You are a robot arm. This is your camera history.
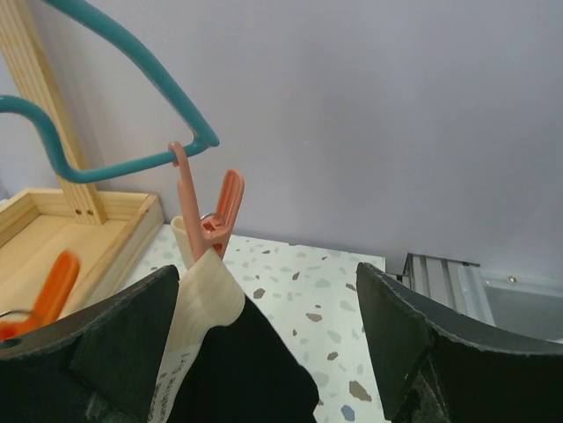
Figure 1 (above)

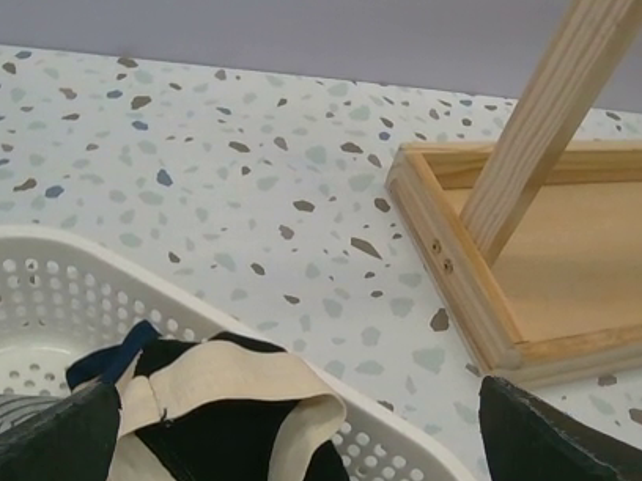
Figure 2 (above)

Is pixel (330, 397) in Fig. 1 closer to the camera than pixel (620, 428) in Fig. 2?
yes

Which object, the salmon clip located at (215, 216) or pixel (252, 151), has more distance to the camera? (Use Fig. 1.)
pixel (252, 151)

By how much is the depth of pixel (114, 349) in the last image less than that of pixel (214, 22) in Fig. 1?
5.4 centimetres

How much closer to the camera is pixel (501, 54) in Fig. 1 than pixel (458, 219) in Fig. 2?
16.1 centimetres

